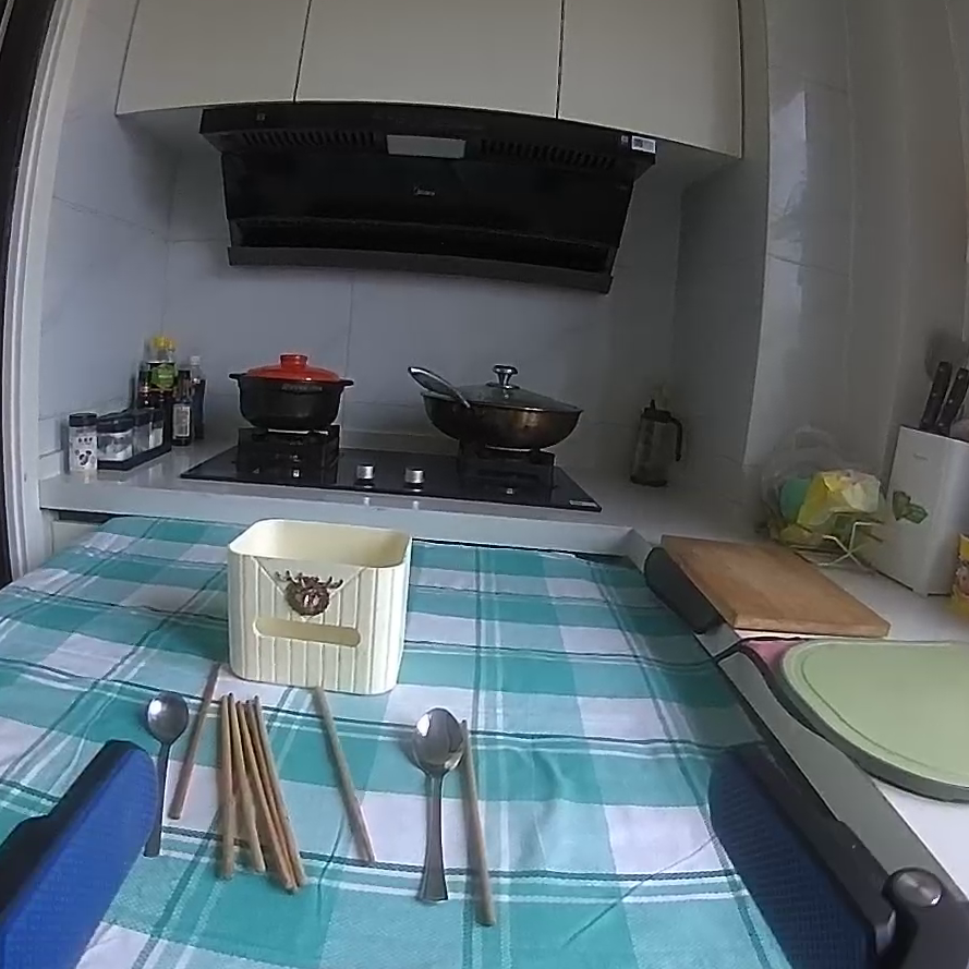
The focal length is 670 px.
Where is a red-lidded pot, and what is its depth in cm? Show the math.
Position in the image: (288, 394)
Edges: (239, 392), (342, 392)
Apparent size = 342 − 239 = 103 px
True size ≈ 20.8 cm
Depth = focal length × true size / apparent size = 670 × 20.8 / 103 = 135.3 cm
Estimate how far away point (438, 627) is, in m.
0.776
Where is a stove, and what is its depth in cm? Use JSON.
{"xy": [264, 458], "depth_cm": 129.4}
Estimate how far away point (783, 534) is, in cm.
102.8
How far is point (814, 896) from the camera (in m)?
0.072
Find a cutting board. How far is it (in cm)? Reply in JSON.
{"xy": [760, 585], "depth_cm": 75.7}
